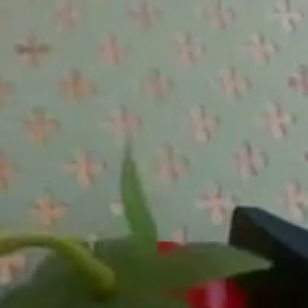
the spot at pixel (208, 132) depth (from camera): 0.130 meters
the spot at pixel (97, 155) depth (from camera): 0.122 meters
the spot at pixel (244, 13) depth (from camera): 0.142 meters
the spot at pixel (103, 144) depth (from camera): 0.123 meters
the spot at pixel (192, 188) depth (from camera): 0.125 meters
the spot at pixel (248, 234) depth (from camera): 0.107 meters
